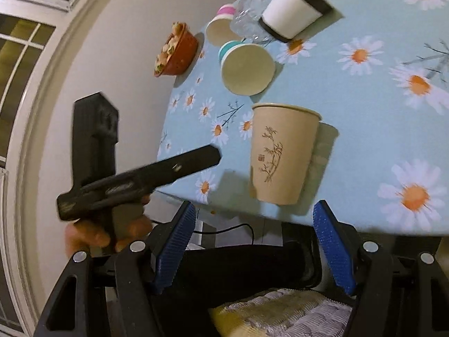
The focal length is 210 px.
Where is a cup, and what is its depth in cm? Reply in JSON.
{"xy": [285, 130], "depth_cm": 18.4}
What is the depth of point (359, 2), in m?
0.200
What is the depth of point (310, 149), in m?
0.199
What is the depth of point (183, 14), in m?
0.936
